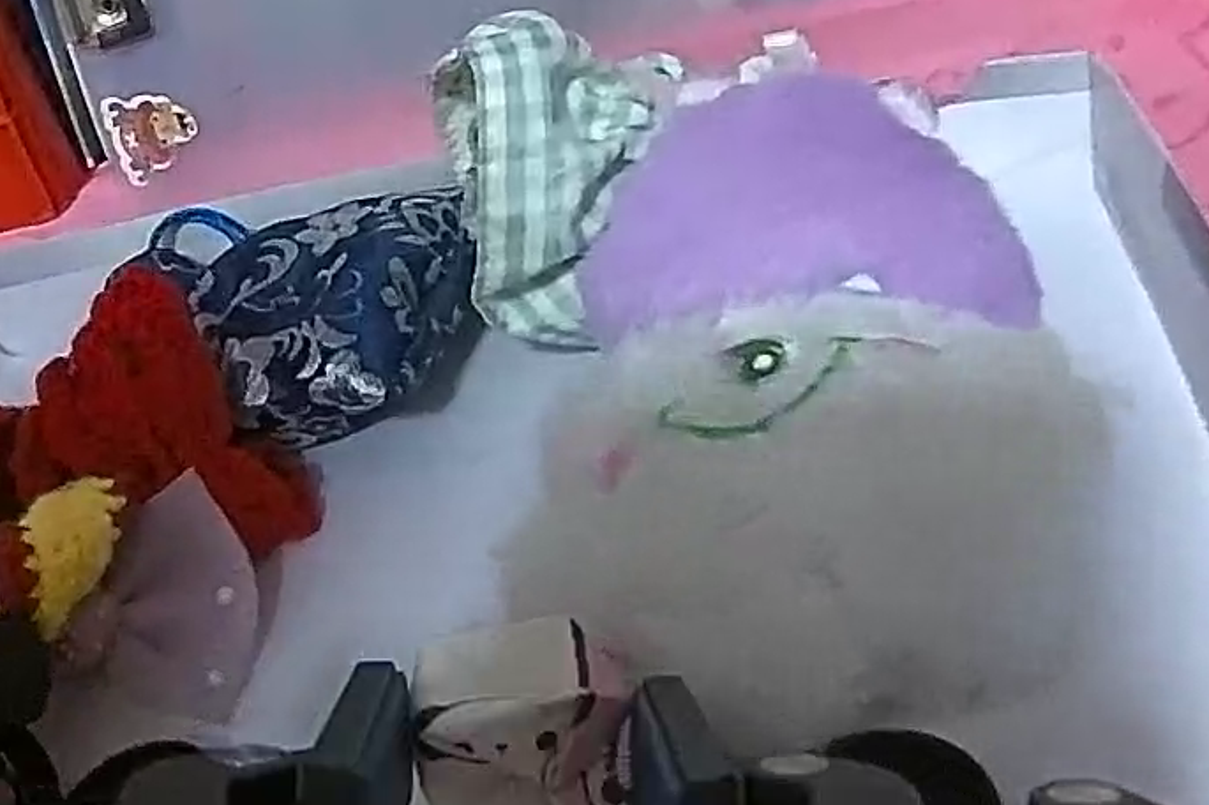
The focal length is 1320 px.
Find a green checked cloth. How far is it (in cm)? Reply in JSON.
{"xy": [537, 124], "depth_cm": 23.1}
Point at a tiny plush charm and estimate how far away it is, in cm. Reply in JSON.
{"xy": [821, 459], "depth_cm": 18.1}
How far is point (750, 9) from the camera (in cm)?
38.5
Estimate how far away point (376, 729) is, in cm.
11.9
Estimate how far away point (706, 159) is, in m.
0.23
